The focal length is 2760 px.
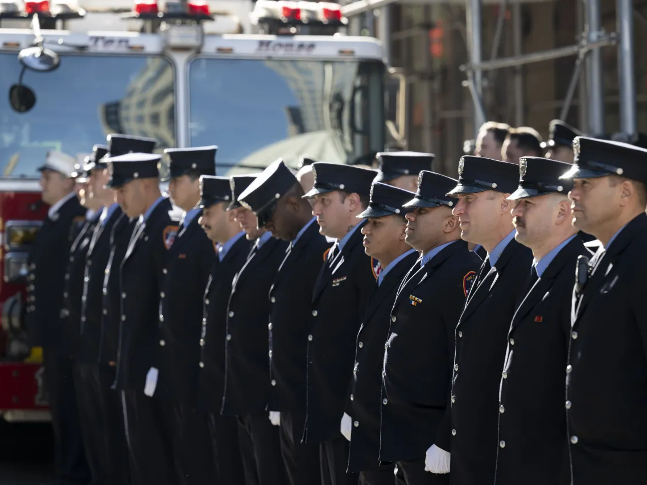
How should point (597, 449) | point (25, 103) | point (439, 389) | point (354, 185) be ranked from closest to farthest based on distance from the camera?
point (597, 449), point (439, 389), point (354, 185), point (25, 103)

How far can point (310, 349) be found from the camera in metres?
11.0

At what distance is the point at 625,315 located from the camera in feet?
24.5

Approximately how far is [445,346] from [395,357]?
179 millimetres

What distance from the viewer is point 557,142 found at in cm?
1483

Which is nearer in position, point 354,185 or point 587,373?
point 587,373

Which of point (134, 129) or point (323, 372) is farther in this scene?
point (134, 129)

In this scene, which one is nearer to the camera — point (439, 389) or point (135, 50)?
point (439, 389)

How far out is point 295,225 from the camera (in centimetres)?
1224

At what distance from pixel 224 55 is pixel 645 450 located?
1090 cm

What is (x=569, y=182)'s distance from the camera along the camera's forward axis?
838 centimetres

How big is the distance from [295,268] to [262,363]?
2.18 feet

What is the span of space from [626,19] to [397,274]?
8.38 metres

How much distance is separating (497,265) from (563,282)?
652mm

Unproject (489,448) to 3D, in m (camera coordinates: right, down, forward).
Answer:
(0.52, 0.65, 8.72)

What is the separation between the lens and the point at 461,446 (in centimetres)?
876

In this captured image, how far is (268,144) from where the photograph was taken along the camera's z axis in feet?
58.8

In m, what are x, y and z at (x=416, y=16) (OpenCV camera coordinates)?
(1.24, -3.02, 36.88)

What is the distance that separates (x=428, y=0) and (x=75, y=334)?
1355cm

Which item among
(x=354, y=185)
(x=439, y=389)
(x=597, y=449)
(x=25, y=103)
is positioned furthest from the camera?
(x=25, y=103)

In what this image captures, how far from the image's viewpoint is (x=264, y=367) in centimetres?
1231

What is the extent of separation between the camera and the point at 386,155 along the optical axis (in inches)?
506

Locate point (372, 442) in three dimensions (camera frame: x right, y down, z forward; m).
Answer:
(0.18, 0.73, 10.02)
